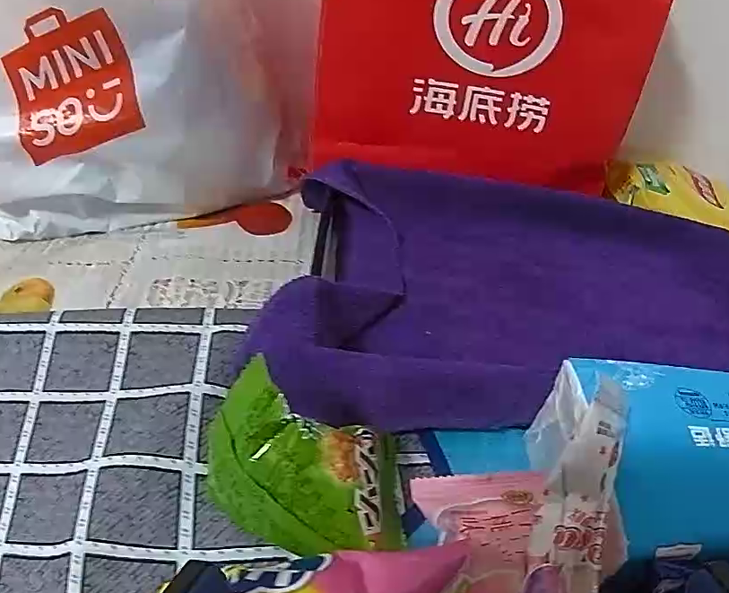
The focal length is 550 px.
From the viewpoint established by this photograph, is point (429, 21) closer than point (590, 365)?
No

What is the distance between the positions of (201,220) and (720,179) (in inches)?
20.32

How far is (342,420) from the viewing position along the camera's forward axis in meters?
0.221

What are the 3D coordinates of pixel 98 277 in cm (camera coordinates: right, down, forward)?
(-16.7, -1.9, 31.8)

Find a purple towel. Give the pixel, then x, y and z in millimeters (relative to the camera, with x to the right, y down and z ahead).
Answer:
[541,298], at (107, -1, 327)

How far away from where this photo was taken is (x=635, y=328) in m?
0.310

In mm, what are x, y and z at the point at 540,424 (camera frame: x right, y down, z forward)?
(73, 53, 218)

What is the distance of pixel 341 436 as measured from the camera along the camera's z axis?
0.175m

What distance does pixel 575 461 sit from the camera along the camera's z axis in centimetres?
13.9

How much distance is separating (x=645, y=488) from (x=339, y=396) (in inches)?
4.76

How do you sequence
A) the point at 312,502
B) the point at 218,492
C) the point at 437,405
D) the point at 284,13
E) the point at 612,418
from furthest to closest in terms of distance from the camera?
1. the point at 284,13
2. the point at 437,405
3. the point at 218,492
4. the point at 312,502
5. the point at 612,418

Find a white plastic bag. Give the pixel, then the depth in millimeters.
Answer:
[83, 47], 281 millimeters

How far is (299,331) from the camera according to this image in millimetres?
226

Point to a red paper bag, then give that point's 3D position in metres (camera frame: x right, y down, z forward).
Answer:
(496, 20), at (0.077, -0.187, 0.327)

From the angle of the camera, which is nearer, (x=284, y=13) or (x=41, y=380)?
(x=41, y=380)

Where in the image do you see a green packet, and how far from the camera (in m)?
[290, 477], 0.164 m

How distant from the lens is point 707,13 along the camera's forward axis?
398 millimetres

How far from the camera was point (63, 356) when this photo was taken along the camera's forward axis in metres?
0.247

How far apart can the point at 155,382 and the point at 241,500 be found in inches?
3.50

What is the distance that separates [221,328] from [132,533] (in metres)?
0.113

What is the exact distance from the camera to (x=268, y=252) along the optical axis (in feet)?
1.149
